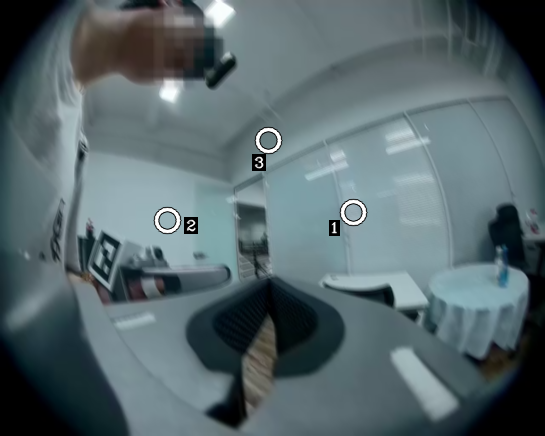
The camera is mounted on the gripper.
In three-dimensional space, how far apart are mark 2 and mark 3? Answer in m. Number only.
2.48
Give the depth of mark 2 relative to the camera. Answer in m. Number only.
1.91
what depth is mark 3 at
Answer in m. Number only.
2.43
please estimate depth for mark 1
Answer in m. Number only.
1.49
